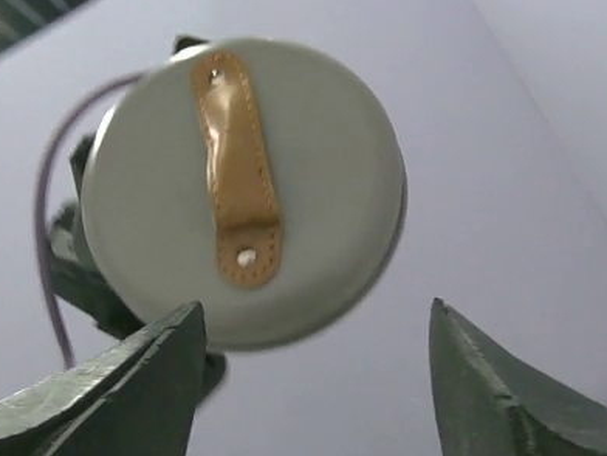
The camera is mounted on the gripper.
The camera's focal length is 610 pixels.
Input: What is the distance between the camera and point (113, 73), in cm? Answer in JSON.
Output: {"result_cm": 82.6}
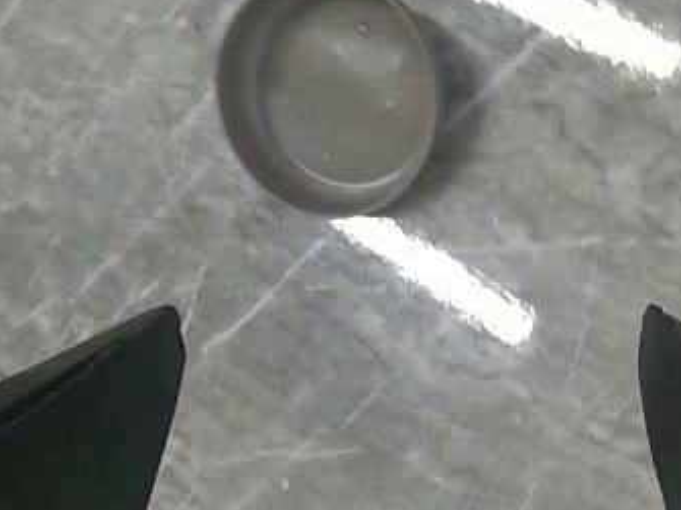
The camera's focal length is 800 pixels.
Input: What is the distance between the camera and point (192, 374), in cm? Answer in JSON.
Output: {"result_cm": 45.1}
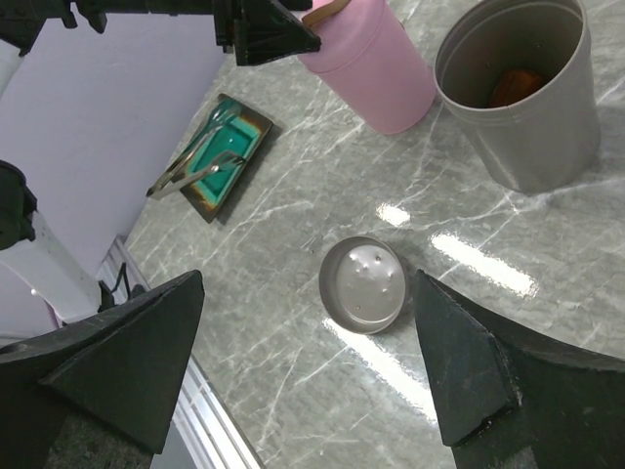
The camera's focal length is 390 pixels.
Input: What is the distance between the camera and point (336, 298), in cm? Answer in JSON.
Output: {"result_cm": 47.4}
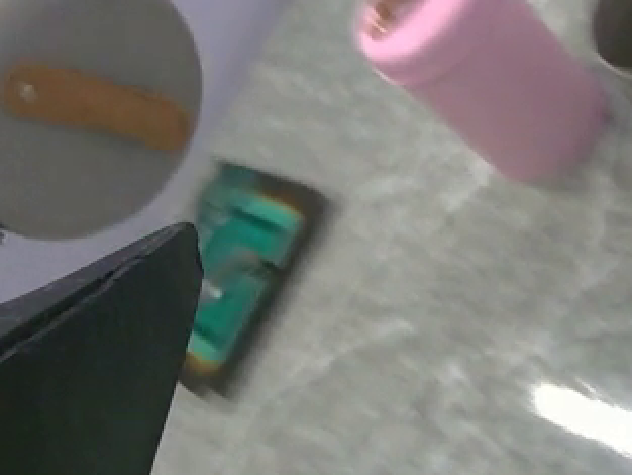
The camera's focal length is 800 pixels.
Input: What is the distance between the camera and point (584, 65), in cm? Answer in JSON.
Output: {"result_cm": 59.8}
